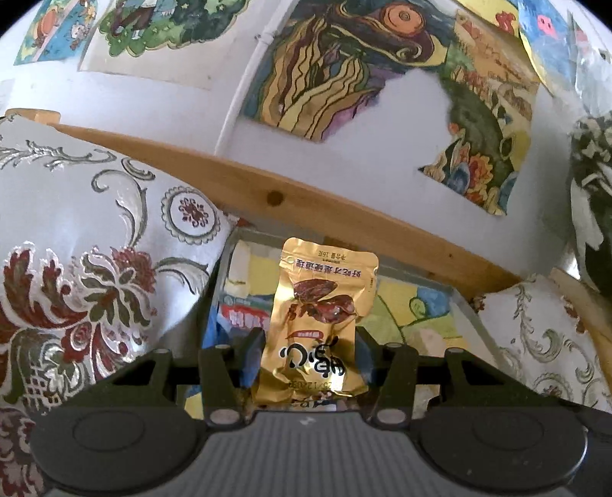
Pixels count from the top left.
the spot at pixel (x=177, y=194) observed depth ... 25 cm
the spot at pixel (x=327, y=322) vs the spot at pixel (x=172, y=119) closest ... The spot at pixel (x=327, y=322)
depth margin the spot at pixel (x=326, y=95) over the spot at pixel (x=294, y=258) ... 19 cm
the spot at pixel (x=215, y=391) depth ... 7 cm
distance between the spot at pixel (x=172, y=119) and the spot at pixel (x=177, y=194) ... 18 cm
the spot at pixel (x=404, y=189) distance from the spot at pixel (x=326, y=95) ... 19 cm
